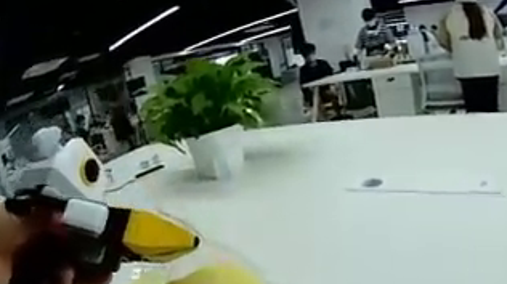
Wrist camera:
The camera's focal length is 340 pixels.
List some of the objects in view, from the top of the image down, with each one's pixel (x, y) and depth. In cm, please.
white office chair: [440, 90]; 286.8 cm
black monitor: [106, 92]; 529.9 cm
green potted plant: [207, 108]; 81.6 cm

